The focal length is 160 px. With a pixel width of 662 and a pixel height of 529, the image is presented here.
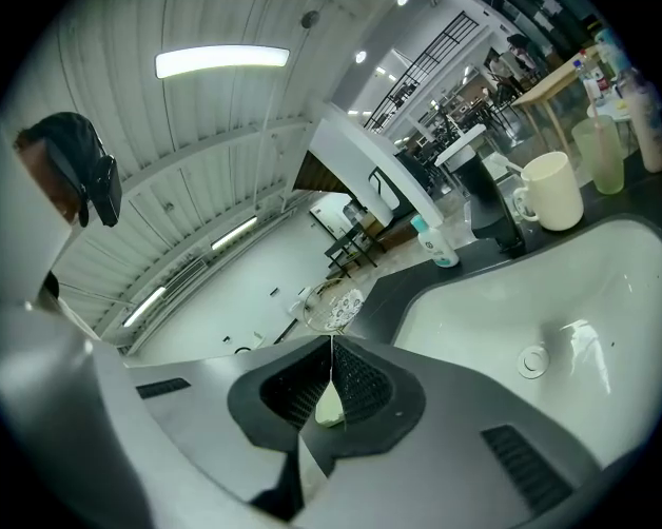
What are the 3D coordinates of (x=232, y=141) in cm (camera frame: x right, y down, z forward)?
(-115.9, -143.0, 140.0)

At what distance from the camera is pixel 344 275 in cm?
400.4

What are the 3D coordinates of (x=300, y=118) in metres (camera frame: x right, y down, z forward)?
(-0.489, -2.359, 1.997)

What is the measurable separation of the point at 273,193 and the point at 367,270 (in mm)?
2645

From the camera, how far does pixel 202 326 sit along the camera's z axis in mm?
3081

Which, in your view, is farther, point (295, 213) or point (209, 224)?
point (295, 213)

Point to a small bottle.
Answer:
(441, 246)

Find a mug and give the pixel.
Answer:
(551,195)

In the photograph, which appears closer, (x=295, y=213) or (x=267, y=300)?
(x=267, y=300)

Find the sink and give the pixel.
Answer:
(583, 279)

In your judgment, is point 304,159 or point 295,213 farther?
point 295,213

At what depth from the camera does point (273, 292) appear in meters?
3.98

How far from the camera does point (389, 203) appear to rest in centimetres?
275.9

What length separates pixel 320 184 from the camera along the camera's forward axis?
4057mm

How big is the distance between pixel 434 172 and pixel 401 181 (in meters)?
2.02

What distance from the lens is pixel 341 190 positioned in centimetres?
450.6

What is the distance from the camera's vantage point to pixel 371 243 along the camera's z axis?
10.159 feet

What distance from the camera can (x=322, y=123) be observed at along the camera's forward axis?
2.32 metres

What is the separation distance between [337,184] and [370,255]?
7.842ft

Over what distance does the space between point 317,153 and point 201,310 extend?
433.7 cm
